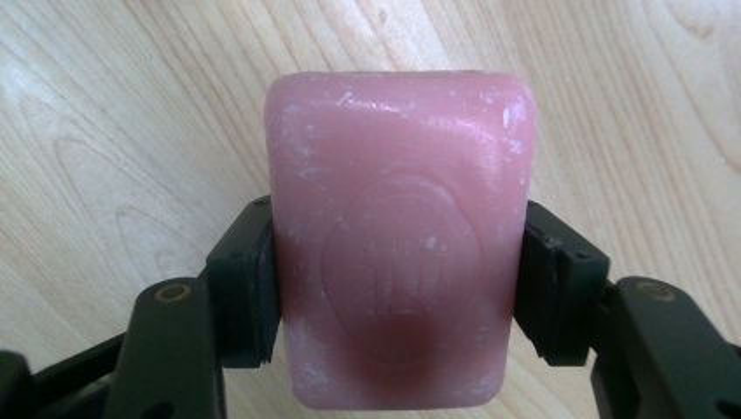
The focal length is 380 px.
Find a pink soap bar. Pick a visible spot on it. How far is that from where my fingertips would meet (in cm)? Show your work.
Where the fingertips would meet: at (399, 231), depth ≈ 11.2 cm
Pink soap bar: at (399, 147), depth ≈ 6.5 cm
Ahead = object depth - fingertip depth = 6.5 - 11.2 = -4.7 cm
Right of the fingertips ≈ -0.4 cm
Down from the fingertips ≈ -1.7 cm
Total distance = sqrt(ahead^2 + right^2 + down^2) = sqrt((-4.7)^2 + (-0.4)^2 + (-1.7)^2) = 5.0 cm
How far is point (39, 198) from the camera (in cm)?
13.2
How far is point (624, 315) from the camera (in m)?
0.06
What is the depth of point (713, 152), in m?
0.16
